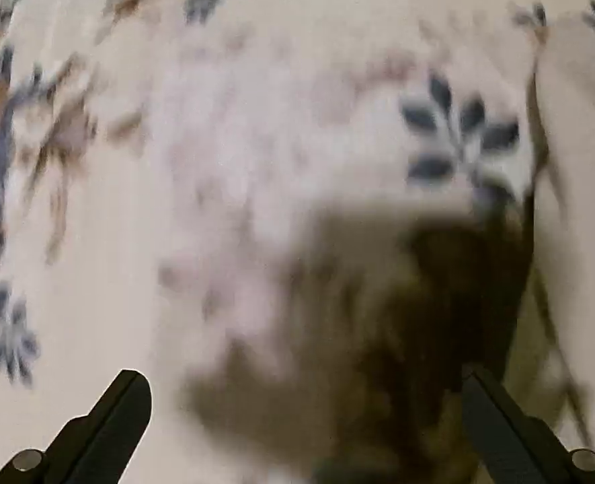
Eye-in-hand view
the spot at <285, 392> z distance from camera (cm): 16.7
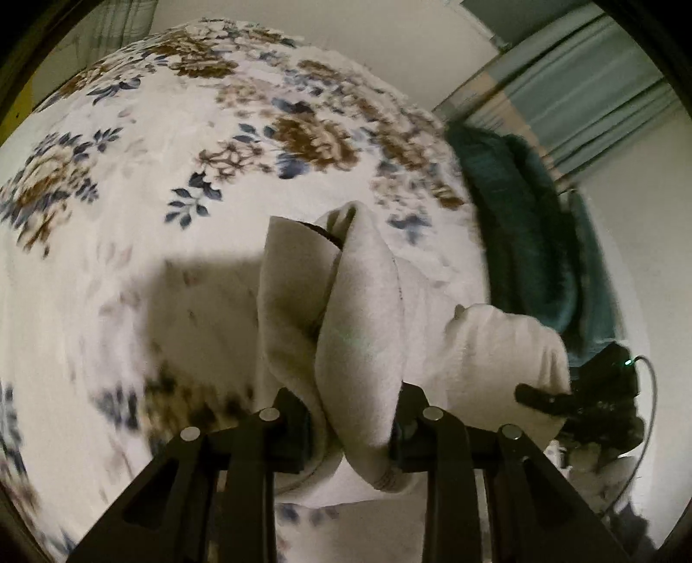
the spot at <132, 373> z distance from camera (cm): 15.0
